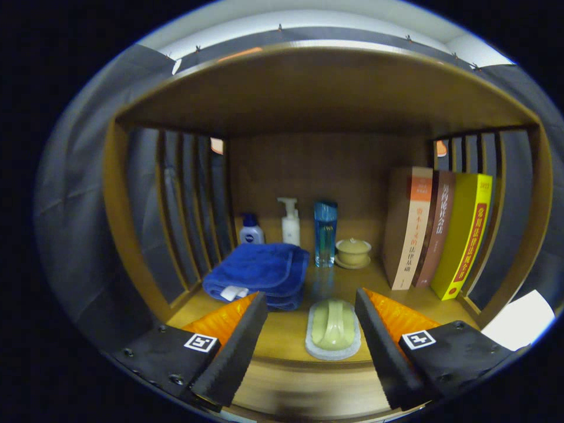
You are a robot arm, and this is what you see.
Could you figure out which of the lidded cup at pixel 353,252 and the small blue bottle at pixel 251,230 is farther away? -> The small blue bottle is more distant.
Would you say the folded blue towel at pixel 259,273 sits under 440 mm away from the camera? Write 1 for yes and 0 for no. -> 1
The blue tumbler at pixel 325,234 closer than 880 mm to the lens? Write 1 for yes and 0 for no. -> 1
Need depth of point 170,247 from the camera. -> About 306 mm.
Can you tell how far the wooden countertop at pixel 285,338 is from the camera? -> I'd estimate 232 mm.
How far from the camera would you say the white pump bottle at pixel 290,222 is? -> About 468 mm from the camera.
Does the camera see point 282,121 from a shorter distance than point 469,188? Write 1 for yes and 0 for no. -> 0
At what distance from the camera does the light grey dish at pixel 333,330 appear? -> It's about 191 mm away.
